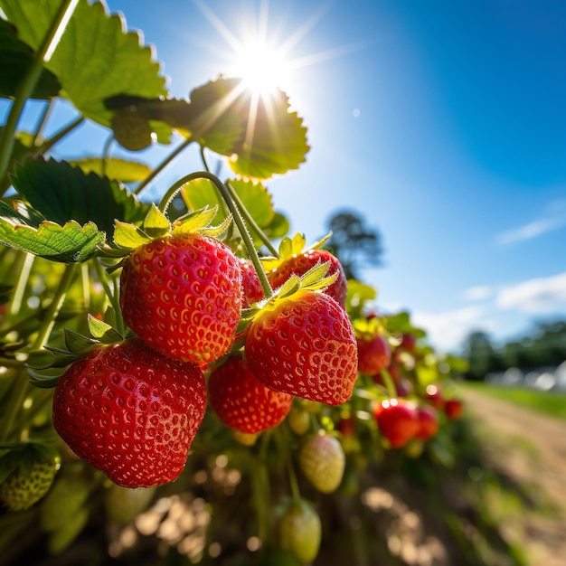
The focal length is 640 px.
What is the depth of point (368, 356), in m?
0.24
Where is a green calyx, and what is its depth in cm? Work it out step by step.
Location: (165, 228)
Edges: (114, 238), (231, 216)
Apparent size = √((231 - 114)² + (238 - 216)²) = 119 px
Physical size ≈ 3.1 cm
Depth = focal length × physical size / apparent size = 640 × 3.1 / 119 = 16.7 cm
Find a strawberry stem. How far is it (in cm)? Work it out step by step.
Location: (234, 214)
Edges: (184, 175), (272, 295)
Apparent size = √((272 - 184)² + (295 - 175)²) = 149 px
Physical size ≈ 3.9 cm
Depth = focal length × physical size / apparent size = 640 × 3.9 / 149 = 16.8 cm
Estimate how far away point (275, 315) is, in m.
0.17
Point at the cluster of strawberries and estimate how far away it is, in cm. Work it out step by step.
Location: (202, 356)
Edges: (58, 429), (345, 283)
Apparent size = √((345 - 58)² + (429 - 283)²) = 322 px
Physical size ≈ 8.4 cm
Depth = focal length × physical size / apparent size = 640 × 8.4 / 322 = 16.7 cm
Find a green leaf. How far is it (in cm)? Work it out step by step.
Location: (75, 194)
Edges: (14, 175), (144, 215)
Apparent size = √((144 - 14)² + (215 - 175)²) = 136 px
Physical size ≈ 4.2 cm
Depth = focal length × physical size / apparent size = 640 × 4.2 / 136 = 19.8 cm
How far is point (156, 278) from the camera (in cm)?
16.1
